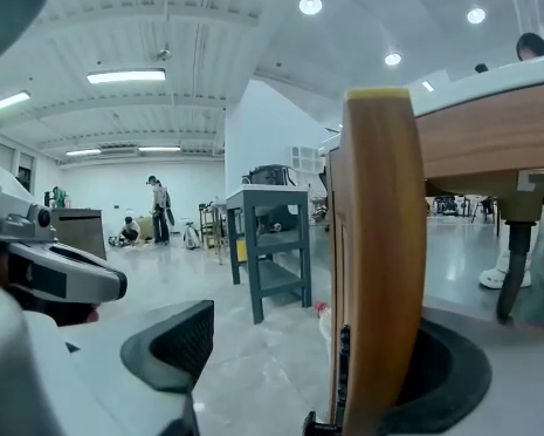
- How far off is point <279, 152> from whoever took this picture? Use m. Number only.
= 3.640
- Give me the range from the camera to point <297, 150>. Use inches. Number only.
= 153.6
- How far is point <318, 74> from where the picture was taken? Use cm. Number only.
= 501.1
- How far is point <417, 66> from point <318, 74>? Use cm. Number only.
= 338.7
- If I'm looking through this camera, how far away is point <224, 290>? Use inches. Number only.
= 56.6
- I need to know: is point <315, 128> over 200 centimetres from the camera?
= Yes.
